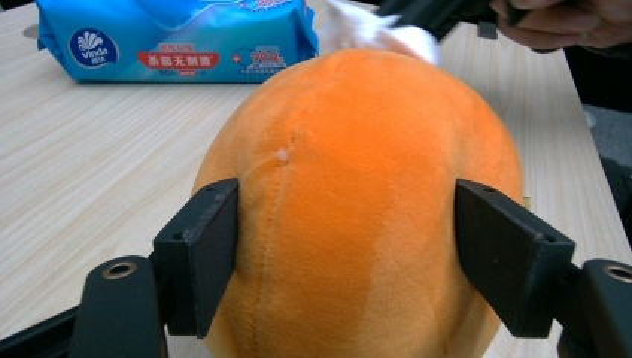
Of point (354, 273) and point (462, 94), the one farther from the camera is point (462, 94).
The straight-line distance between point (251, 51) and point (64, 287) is 19.5 cm.
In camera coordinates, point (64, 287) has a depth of 14.9 cm.
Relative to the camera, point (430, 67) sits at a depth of 10.0 cm.
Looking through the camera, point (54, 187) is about 19.0 cm away.
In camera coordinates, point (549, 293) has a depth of 6.4 cm.
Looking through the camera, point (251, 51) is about 25.3 cm away.
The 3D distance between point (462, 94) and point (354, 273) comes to 6.6 cm.
